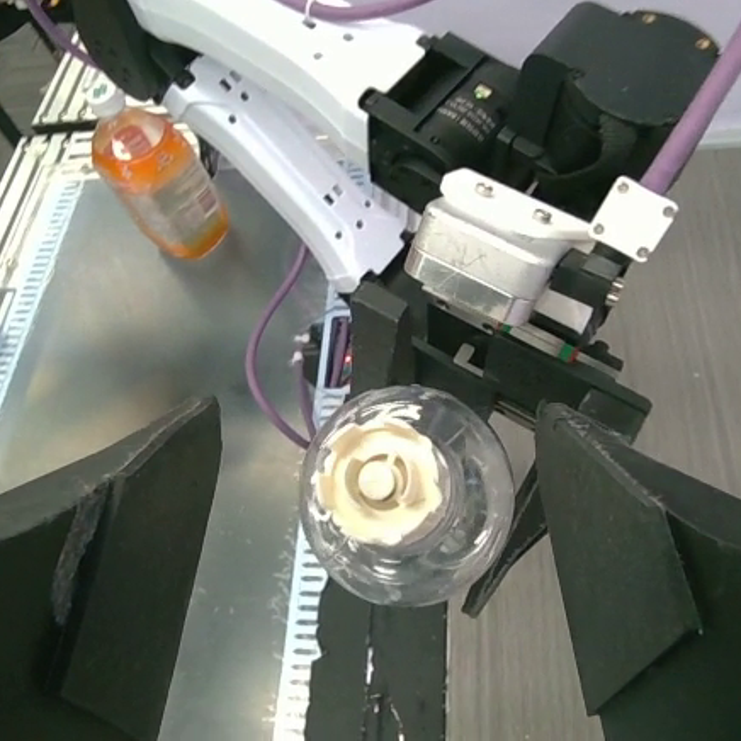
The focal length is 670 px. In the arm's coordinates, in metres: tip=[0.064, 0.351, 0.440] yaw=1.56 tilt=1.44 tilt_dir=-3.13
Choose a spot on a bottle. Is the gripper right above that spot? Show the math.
Bottle: pixel (405, 473)
Going straight down, the gripper lands at: (460, 653)
Gap right in the picture ≈ 0.004 m
Gap up in the picture ≈ -0.007 m (measured parallel to the ground, though from here the point appears above the landing spot)
Picture right, in the arm's axes = (cos(yaw), sin(yaw)) = (cos(1.56), sin(1.56)) = (0.011, 1.000)
Picture up, in the arm's axes = (-sin(yaw), cos(yaw)) = (-1.000, 0.011)
Move = gap right * picture right + gap up * picture up = 0.004 * (0.011, 1.000) + (-0.007) * (-1.000, 0.011) = (0.007, 0.004) m
Goal = tip + move = (0.064, 0.351) + (0.007, 0.004) = (0.071, 0.355) m
Length of the move = sqrt(0.007^2 + 0.004^2) = 0.008 m
Lined up (within 0.02 m)? 0.008 < 0.02, so yes
